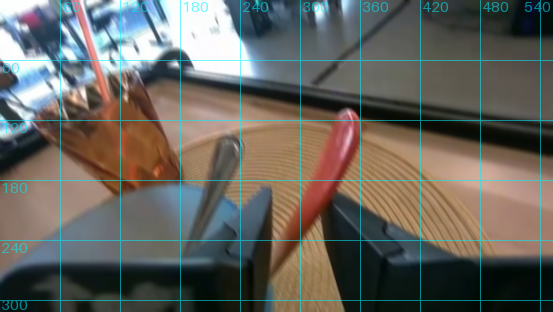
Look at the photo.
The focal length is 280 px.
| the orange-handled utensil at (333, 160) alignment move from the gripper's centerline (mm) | right by 8, then up by 21 |
